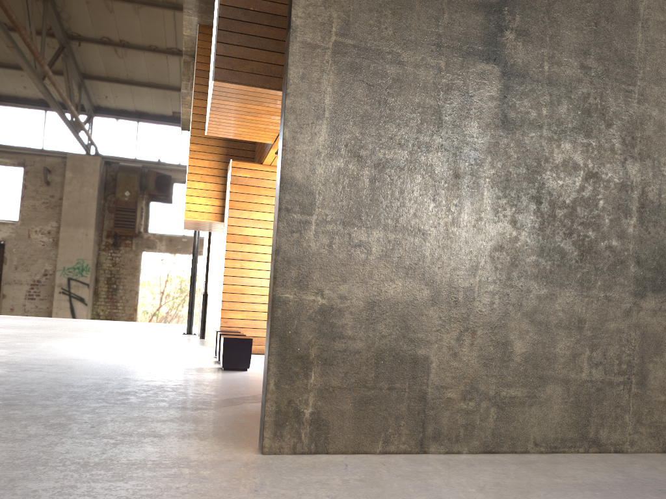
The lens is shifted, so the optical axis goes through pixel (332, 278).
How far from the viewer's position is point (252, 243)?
9.22m

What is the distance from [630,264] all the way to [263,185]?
654 centimetres

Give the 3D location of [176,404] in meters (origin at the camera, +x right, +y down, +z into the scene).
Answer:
(-1.19, 0.96, 4.37)

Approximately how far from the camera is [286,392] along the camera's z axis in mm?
3092

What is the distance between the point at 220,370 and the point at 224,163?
4.82 metres

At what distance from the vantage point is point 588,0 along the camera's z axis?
12.1ft

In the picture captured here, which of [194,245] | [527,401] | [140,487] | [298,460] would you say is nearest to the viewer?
[140,487]

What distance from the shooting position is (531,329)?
11.4 feet

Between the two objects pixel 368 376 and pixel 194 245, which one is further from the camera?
pixel 194 245

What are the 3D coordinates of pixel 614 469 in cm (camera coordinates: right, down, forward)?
(156, 106, 320)

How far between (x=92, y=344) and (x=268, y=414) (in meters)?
7.20

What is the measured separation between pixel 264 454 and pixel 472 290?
1.51m

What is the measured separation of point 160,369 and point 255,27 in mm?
3866

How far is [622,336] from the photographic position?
3.64m

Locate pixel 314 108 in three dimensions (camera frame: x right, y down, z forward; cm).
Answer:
(-10, -94, 319)

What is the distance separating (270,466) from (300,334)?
70 centimetres

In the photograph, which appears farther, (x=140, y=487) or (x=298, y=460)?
(x=298, y=460)

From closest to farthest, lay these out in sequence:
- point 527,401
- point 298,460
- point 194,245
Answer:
point 298,460, point 527,401, point 194,245

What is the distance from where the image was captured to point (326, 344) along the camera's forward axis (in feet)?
10.4

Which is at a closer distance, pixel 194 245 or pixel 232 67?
pixel 232 67

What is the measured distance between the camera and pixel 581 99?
363cm

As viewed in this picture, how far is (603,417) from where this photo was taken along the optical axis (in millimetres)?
3583

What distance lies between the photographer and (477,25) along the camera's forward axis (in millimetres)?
3466
